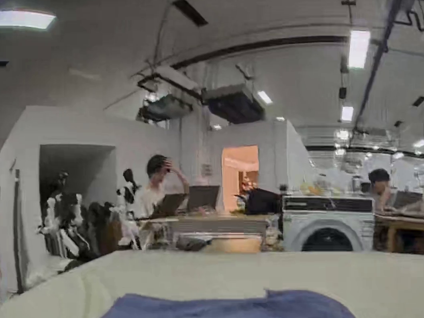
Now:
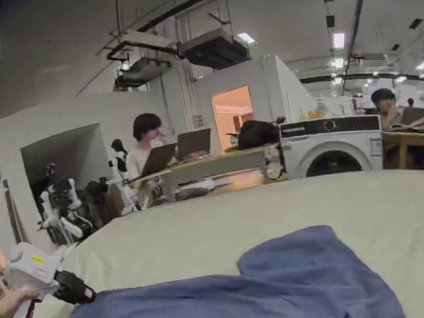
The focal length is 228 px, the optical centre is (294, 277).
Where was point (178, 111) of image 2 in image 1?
[190, 156]
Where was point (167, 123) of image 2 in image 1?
[177, 165]
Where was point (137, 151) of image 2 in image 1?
[149, 191]
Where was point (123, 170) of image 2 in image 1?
[129, 202]
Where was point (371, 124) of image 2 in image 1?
[365, 207]
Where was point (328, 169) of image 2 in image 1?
[322, 242]
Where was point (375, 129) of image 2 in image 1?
[368, 212]
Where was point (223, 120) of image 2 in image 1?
[229, 174]
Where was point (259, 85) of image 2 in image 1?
[269, 146]
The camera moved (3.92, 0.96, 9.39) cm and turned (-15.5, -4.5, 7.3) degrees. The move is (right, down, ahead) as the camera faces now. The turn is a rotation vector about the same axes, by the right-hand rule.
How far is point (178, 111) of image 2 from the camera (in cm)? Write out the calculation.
In image 1: (190, 156)
Lens distortion: too large to triangulate
Estimated depth ≈ 432.8 cm
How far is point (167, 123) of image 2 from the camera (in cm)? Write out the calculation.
In image 1: (177, 165)
Lens distortion: too large to triangulate
Estimated depth ≈ 448.1 cm
